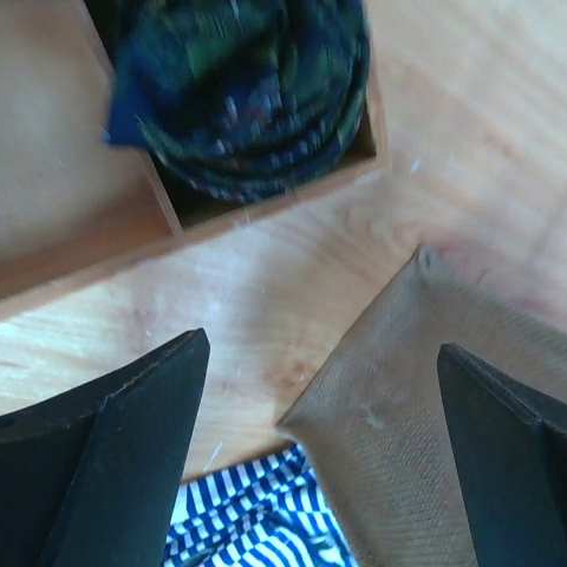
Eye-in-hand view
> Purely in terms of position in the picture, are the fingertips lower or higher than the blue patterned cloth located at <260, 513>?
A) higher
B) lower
A
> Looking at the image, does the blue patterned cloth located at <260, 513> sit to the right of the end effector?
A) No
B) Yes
A
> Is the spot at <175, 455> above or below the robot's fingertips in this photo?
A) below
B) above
A
